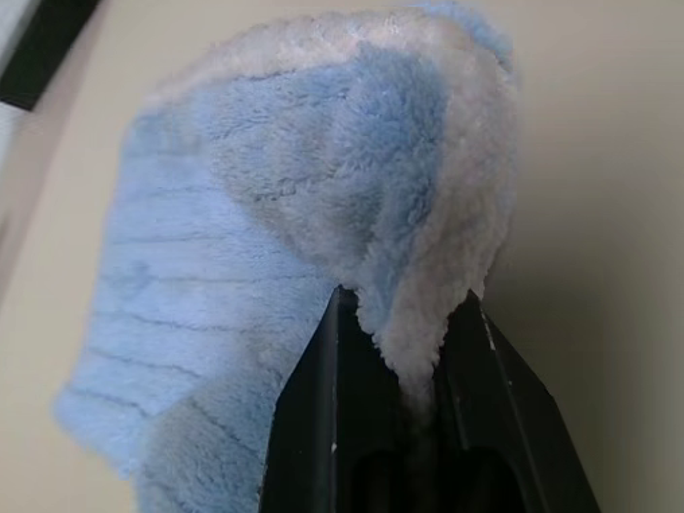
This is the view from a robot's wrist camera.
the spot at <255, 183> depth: 10 cm
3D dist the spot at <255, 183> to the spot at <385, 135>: 4 cm
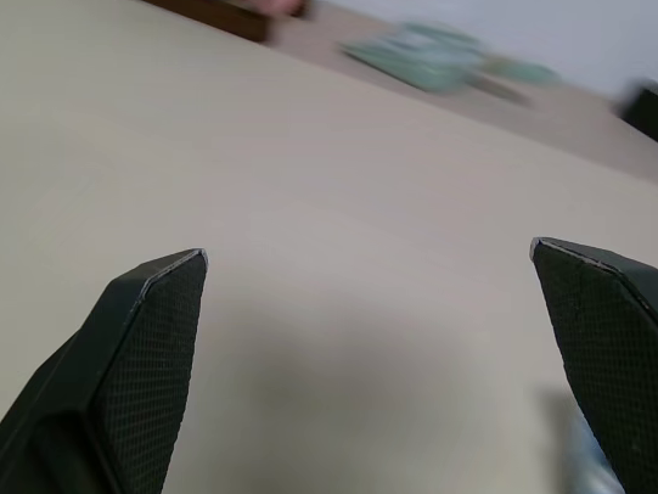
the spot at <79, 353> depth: 6 cm
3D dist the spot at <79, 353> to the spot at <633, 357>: 8 cm
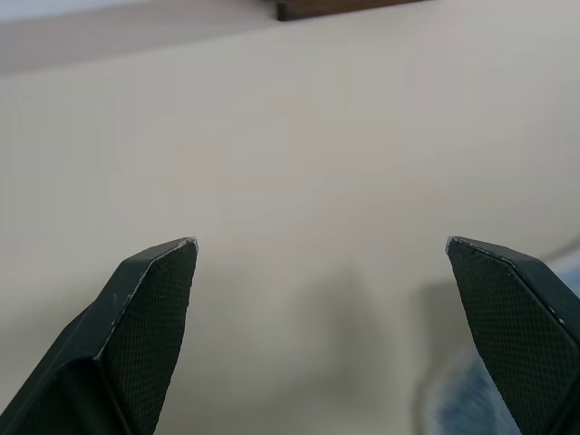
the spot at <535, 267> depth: 7 cm
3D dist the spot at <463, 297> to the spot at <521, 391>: 3 cm
